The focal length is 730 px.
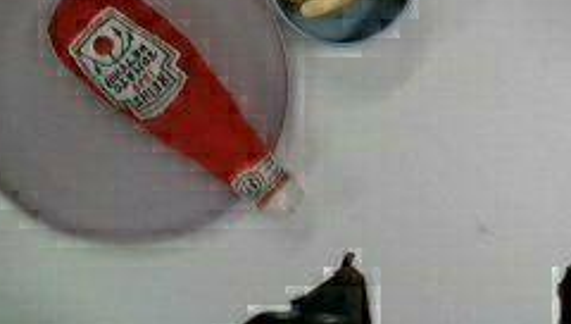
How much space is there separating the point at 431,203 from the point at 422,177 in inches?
0.84

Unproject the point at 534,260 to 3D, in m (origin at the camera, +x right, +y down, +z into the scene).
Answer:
(0.191, 0.076, 0.555)

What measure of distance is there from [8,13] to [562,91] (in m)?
0.413

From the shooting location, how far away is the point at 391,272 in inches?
22.01

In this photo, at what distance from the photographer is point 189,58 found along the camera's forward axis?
527 mm

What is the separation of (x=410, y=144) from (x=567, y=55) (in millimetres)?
140

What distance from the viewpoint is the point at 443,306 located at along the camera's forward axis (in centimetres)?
55.7

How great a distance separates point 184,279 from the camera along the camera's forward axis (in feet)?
1.854

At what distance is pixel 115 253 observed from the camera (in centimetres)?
56.7

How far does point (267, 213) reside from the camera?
1.840 feet

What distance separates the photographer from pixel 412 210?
0.560 m

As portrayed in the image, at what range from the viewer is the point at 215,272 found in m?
0.564

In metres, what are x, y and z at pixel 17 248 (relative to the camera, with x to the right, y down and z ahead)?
(-0.202, 0.066, 0.568)

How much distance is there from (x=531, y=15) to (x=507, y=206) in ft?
0.488

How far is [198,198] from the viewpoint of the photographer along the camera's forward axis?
56.2 cm

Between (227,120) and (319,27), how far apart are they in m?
0.104

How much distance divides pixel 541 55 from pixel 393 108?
0.122 m

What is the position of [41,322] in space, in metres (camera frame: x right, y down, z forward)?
(-0.184, 0.122, 0.568)
